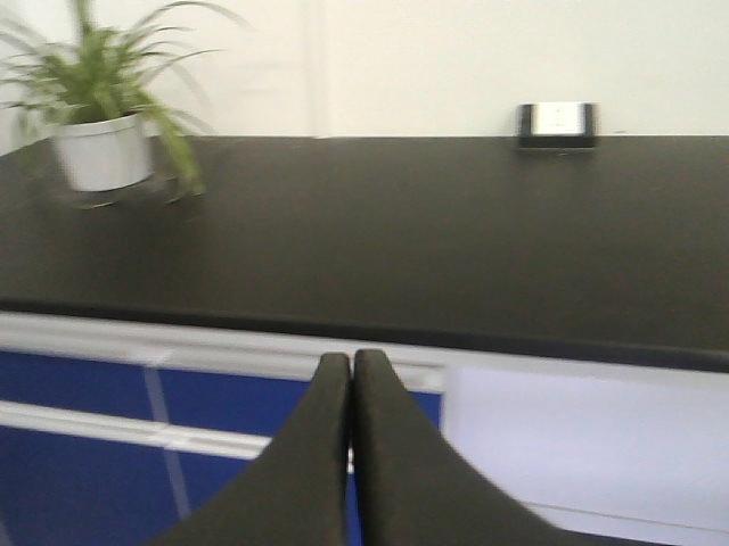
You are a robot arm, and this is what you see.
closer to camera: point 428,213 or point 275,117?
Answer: point 428,213
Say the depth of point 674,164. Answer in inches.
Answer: 37.8
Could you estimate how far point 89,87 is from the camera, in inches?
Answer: 37.0
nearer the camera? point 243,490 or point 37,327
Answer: point 243,490
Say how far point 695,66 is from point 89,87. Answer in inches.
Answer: 42.9
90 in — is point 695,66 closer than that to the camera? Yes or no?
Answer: Yes
